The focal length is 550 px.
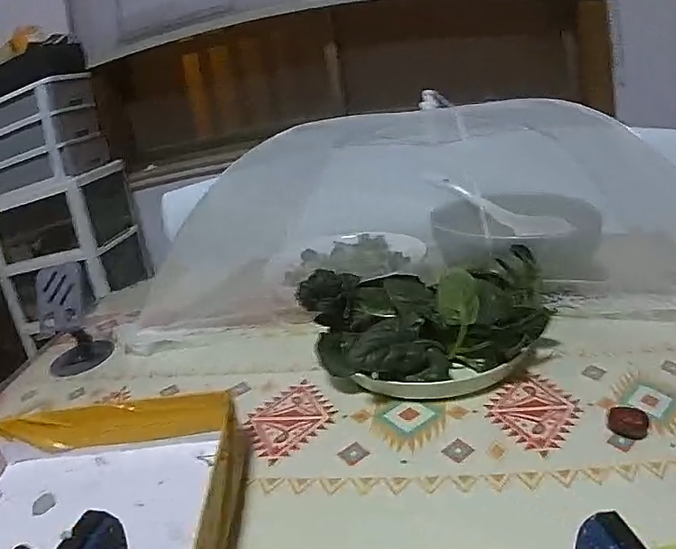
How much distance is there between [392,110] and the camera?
157.6cm

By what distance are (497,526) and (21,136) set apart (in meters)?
1.594

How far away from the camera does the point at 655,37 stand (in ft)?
4.105

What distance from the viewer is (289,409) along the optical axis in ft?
1.389

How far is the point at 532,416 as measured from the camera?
14.37 inches

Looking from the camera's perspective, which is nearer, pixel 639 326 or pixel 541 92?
pixel 639 326

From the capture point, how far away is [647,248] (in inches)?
19.02

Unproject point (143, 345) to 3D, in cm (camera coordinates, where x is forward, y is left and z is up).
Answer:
(56.9, 21.2, -7.3)

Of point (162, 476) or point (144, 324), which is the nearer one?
point (162, 476)

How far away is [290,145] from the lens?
62.7cm

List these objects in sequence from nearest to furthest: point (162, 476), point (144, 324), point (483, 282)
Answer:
point (162, 476) < point (483, 282) < point (144, 324)

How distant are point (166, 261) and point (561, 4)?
1389 millimetres

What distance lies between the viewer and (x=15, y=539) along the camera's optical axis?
305 mm

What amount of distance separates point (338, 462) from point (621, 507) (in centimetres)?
18.7

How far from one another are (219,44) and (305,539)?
163.5 centimetres

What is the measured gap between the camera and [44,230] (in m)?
1.460

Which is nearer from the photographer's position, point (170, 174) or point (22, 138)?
point (22, 138)

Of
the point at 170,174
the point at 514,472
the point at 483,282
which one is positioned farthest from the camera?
the point at 170,174

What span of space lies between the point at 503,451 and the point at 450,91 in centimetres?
138.0

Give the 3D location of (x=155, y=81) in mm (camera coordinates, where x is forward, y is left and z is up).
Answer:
(1678, 601, 658)

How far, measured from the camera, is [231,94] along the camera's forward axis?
1.666 metres

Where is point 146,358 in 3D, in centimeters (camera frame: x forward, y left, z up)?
(55.4, 20.5, -8.5)

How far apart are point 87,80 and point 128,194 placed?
15.69 inches
